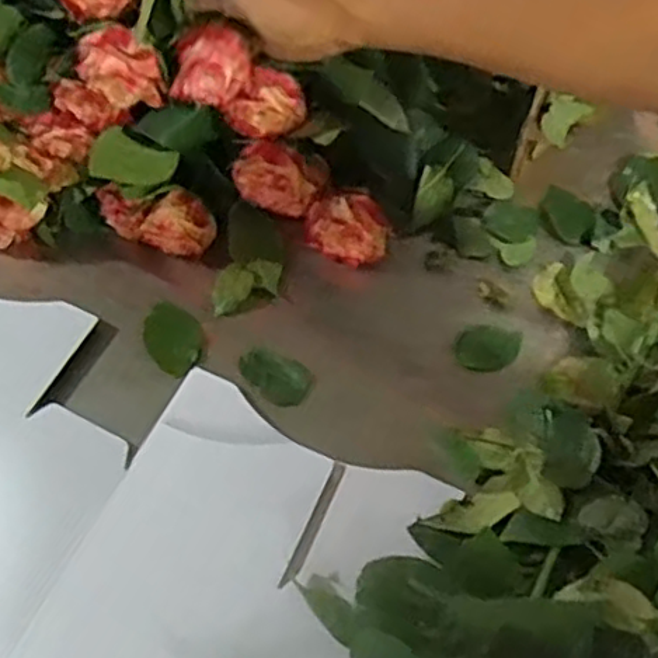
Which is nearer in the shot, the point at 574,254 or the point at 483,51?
the point at 483,51

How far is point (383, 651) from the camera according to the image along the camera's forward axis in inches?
16.17

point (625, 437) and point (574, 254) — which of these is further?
point (574, 254)

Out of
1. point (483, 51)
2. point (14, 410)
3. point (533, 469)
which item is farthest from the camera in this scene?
point (14, 410)

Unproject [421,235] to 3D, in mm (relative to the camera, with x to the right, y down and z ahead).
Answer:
(68, -69, 593)

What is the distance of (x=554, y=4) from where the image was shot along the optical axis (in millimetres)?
357

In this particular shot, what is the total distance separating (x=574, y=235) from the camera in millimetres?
592

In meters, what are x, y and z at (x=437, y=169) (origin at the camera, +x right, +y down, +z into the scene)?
(0.082, -0.121, 0.608)

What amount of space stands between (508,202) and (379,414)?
0.192m

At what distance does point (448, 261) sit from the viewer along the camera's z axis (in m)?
0.579

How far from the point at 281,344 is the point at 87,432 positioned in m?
0.137

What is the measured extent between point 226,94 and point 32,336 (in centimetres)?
20.9

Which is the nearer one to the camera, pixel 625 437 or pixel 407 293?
pixel 625 437

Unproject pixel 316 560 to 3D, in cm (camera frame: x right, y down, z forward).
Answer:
(-0.7, 13.2, 46.9)

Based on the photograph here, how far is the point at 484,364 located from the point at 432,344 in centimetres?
3.7

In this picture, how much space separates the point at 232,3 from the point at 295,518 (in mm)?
301

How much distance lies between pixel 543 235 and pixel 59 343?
1.142 ft

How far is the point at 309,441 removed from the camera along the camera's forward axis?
1.688 feet

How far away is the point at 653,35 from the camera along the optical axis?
32.6 centimetres

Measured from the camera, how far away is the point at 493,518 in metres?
0.472

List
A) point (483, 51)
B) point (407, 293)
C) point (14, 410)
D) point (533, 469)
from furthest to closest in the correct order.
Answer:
1. point (407, 293)
2. point (14, 410)
3. point (533, 469)
4. point (483, 51)

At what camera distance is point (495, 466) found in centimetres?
49.8

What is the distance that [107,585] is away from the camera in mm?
469
